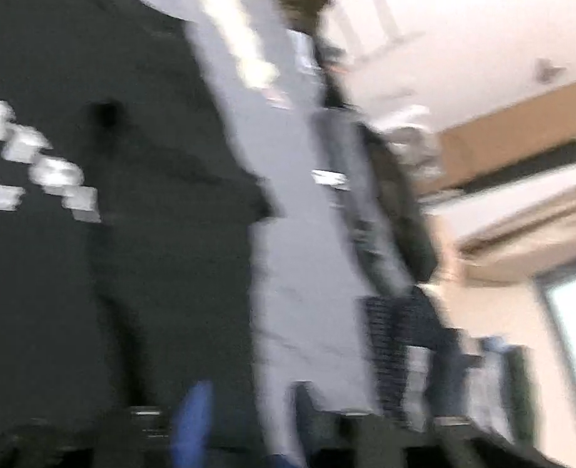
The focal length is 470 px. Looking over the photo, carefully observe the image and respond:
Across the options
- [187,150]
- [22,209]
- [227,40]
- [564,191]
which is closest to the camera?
[22,209]

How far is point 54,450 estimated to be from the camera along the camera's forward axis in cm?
7.4

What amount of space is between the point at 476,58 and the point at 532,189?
23.78 inches

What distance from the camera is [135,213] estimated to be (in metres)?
0.20

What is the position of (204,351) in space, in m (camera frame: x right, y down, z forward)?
(-0.038, 0.054, 0.208)

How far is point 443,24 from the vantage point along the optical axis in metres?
1.68

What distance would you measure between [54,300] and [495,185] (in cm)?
199.2

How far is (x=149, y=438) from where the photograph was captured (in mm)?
86

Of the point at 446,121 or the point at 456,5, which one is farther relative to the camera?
the point at 446,121

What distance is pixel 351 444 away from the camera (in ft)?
0.29

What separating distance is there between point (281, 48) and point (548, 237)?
47.21 inches

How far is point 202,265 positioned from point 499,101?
7.104 feet

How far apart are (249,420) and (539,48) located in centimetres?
221.5

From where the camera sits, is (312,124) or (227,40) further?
(312,124)

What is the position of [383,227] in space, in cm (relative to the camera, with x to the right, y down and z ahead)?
(15.0, -1.2, 72.2)

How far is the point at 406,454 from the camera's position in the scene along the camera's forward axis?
0.09 metres

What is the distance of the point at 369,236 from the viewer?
69.8cm

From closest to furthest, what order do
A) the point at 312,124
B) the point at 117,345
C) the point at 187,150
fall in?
the point at 117,345
the point at 187,150
the point at 312,124

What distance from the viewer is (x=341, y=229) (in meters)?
0.69

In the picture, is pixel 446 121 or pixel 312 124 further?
pixel 446 121

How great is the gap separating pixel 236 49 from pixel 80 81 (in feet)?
1.32

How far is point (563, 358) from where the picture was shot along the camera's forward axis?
1.42 metres

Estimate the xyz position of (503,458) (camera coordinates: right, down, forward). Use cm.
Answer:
(4.3, 4.2, 7.6)
